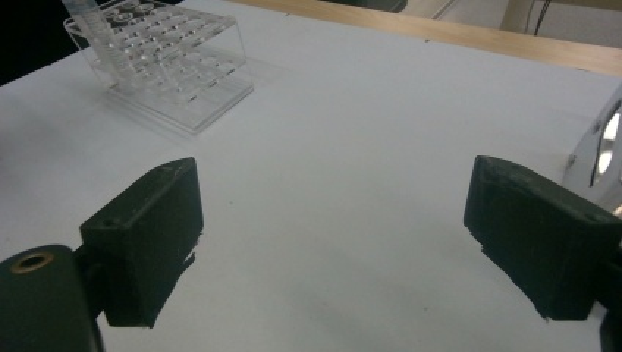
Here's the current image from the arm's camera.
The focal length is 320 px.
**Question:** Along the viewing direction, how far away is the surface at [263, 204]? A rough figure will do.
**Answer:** 23 cm.

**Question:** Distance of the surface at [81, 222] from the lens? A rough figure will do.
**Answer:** 23 cm.

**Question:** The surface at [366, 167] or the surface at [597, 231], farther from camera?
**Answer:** The surface at [366, 167].

